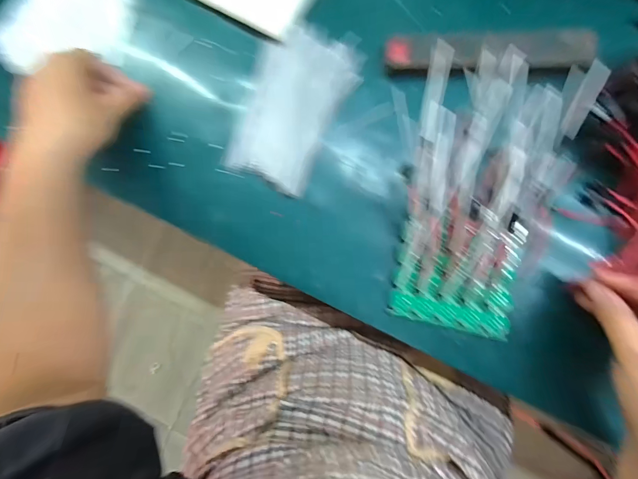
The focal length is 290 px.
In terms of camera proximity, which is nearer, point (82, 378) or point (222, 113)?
point (82, 378)

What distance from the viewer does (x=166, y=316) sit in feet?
3.430

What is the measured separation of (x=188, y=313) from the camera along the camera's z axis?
107.3 centimetres

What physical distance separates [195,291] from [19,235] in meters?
0.676

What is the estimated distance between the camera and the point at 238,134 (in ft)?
0.989

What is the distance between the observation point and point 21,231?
0.218 meters

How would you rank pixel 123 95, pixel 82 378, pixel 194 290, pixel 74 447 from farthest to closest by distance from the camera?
pixel 194 290 → pixel 123 95 → pixel 82 378 → pixel 74 447

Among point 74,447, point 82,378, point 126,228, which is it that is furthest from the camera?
point 126,228

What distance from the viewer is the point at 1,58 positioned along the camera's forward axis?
1.004 ft

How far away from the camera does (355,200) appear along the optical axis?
29.2 cm

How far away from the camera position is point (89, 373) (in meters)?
0.258

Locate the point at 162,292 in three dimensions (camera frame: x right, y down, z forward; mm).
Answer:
(-576, 196, 1048)

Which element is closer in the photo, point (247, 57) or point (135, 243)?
point (247, 57)

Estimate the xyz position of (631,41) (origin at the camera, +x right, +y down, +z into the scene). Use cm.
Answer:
(29.7, -18.8, 27.1)

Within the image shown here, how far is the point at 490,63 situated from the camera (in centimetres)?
20.0

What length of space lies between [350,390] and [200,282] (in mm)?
670

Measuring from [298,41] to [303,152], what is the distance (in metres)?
0.116

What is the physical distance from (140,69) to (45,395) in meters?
0.330

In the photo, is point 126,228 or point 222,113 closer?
point 222,113

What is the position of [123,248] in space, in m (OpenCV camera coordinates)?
(-0.670, 0.032, 0.975)

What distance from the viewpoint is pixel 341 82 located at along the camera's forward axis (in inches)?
11.40

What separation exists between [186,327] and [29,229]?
0.944m

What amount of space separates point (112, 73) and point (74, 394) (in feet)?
0.981
